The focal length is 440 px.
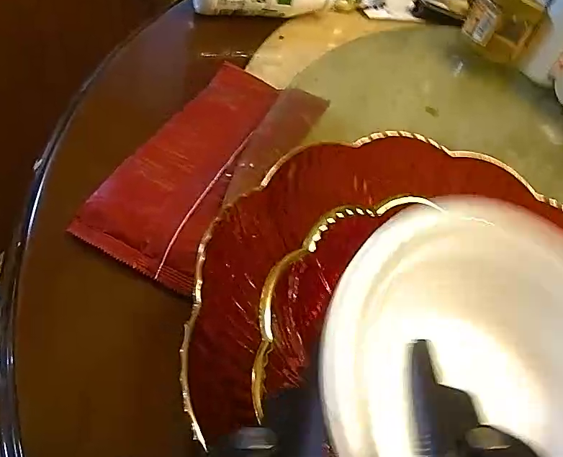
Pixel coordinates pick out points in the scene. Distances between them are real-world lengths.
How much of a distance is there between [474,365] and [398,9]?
0.490 meters

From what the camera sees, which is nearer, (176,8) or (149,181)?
(149,181)

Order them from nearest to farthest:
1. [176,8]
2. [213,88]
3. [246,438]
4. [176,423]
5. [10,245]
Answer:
[246,438] → [176,423] → [10,245] → [213,88] → [176,8]

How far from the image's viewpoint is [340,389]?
92 mm

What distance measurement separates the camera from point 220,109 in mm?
280

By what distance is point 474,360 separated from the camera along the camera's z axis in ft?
0.464

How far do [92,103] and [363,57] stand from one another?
0.743 ft

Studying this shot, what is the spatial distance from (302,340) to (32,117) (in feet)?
3.483

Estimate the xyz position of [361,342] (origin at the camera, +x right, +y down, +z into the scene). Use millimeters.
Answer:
(18, 27, 99)

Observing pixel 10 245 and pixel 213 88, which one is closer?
pixel 10 245

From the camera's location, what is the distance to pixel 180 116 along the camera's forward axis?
0.267m

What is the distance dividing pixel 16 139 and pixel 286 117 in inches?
36.94

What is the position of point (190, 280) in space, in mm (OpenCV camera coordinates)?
(-44, 24, 209)

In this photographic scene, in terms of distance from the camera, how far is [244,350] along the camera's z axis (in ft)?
0.420

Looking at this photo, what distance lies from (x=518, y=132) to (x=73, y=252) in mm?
384

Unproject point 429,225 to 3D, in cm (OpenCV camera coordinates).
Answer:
(4.3, -0.1, 12.5)

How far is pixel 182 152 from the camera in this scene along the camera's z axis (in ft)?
0.814

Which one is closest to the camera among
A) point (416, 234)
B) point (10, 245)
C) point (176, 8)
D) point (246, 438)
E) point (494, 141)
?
point (246, 438)

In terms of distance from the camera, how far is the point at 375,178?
18.6 centimetres

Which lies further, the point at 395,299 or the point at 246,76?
the point at 246,76

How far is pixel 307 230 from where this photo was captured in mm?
166

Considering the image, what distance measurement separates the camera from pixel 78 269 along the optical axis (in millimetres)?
206

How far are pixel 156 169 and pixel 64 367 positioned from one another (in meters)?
0.115
